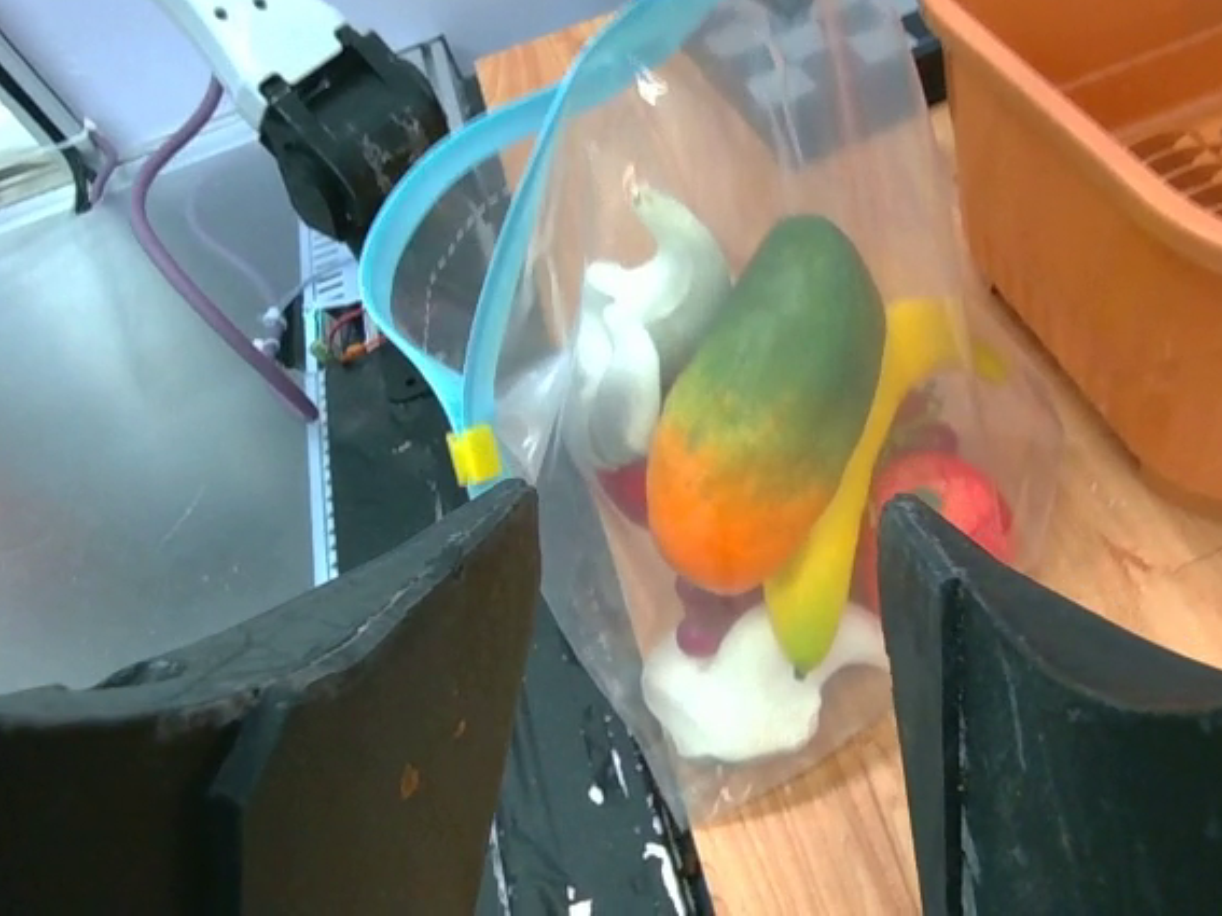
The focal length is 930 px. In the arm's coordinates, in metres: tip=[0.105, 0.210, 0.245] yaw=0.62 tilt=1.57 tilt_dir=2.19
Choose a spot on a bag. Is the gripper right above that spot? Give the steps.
Bag: at (673, 289)
Going straight down, the gripper lands at: (845, 861)
Error right in the picture ~ -0.019 m
Error up in the picture ~ 0.089 m
Picture right, in the arm's axes = (cos(yaw), sin(yaw)) = (cos(0.62), sin(0.62)) = (0.814, 0.581)
Picture up, in the arm's axes = (-sin(yaw), cos(yaw)) = (-0.581, 0.814)
Move = error right * picture right + error up * picture up = -0.019 * (0.814, 0.581) + 0.089 * (-0.581, 0.814) = (-0.067, 0.061) m
Goal = tip + move = (0.105, 0.210) + (-0.067, 0.061) = (0.038, 0.271) m
Length of the move = sqrt((-0.067)**2 + 0.061**2) = 0.091 m
Lined up (within 0.02 m)? 0.091 >= 0.02, so no
